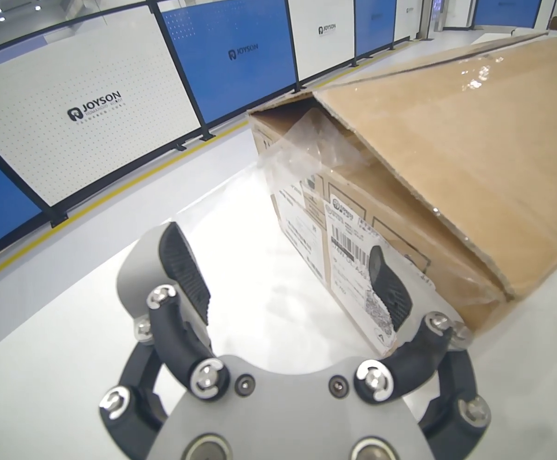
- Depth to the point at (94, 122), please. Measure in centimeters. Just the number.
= 175.7
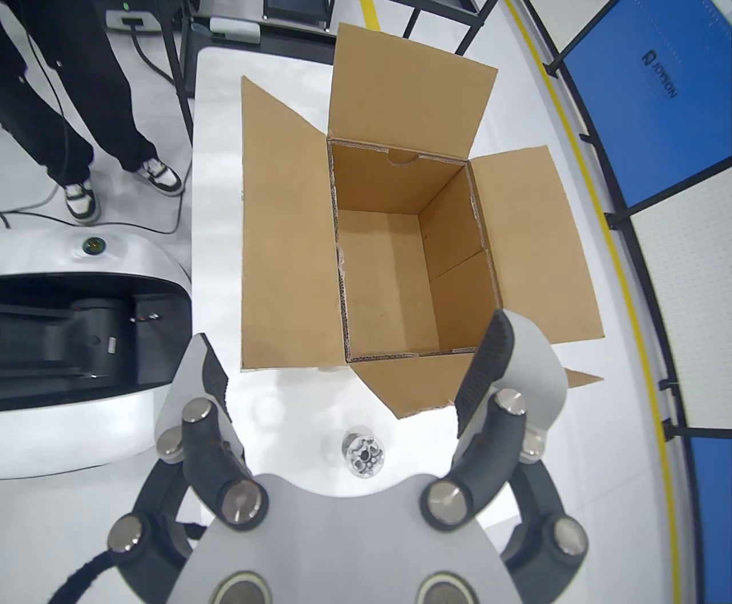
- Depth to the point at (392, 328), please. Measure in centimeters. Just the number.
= 49.8
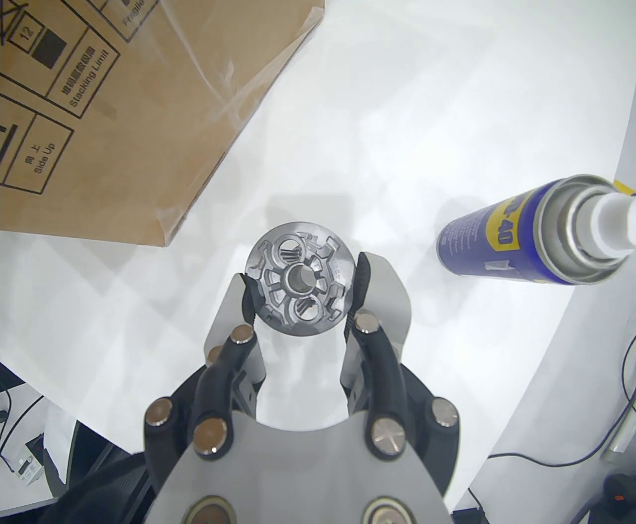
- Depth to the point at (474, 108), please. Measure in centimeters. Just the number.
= 17.1
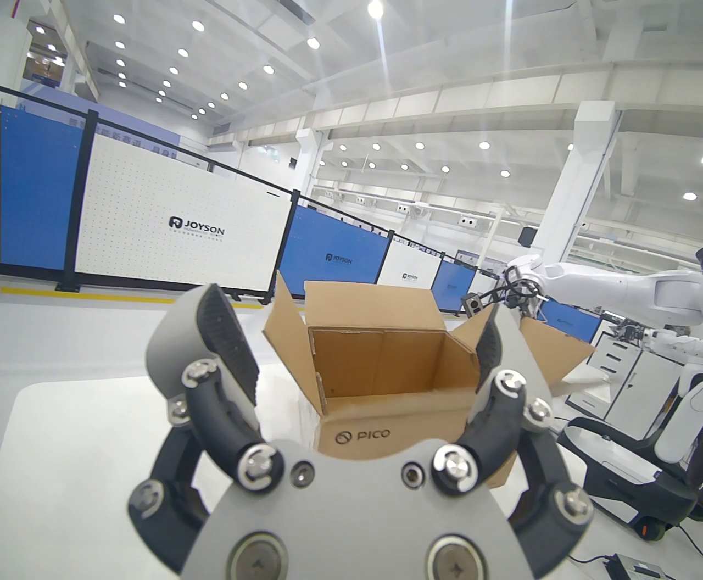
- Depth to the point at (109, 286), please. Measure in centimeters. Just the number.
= 187.4
